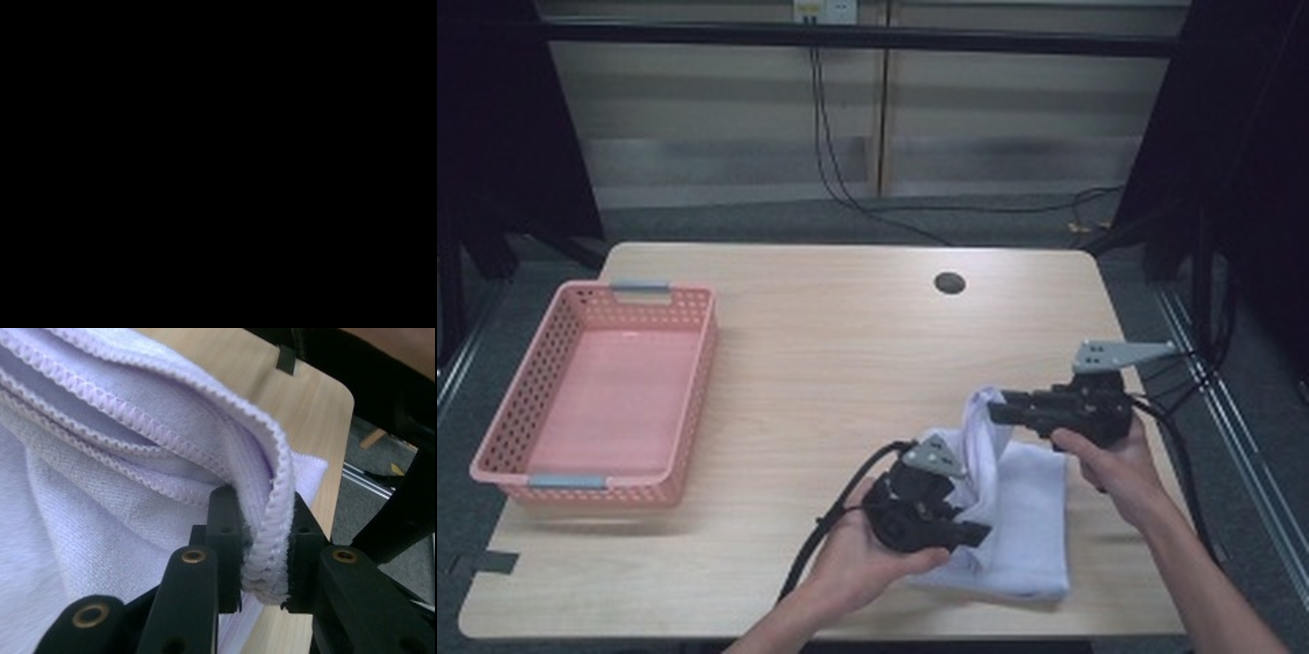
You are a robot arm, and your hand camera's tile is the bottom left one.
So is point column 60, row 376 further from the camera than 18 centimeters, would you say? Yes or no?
no

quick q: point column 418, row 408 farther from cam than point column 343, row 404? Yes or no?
no

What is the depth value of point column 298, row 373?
31.4 centimeters

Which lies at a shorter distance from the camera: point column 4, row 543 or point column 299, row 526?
point column 299, row 526

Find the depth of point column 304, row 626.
17.8 centimeters

